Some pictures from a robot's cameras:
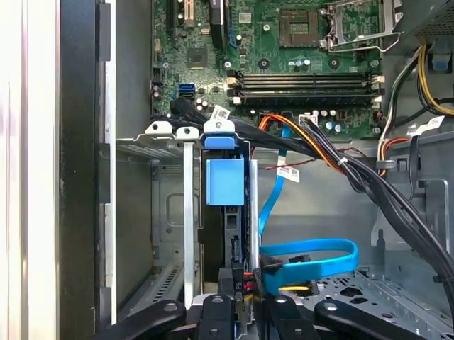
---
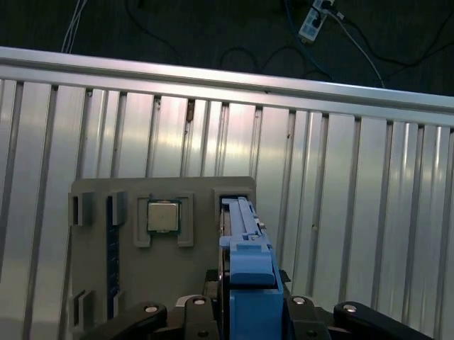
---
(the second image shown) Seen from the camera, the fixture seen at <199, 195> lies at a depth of 31.8 centimetres.
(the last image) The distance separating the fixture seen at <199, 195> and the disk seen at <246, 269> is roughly 20.1 centimetres.
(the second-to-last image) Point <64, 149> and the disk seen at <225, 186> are 8.6 centimetres apart.
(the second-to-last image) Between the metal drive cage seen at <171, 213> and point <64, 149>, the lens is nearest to point <64, 149>.
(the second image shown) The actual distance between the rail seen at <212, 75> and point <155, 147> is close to 10.8 centimetres.
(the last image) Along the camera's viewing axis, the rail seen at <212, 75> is 32.9 centimetres out.
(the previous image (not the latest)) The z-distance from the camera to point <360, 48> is 28.9 centimetres.
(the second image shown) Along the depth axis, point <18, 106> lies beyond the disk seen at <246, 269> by 20.4 centimetres.
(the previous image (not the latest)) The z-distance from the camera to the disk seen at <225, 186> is 15.7 centimetres.
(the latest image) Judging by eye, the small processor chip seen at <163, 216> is 30.4 centimetres from the camera.
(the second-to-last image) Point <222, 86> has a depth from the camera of 30.0 centimetres.
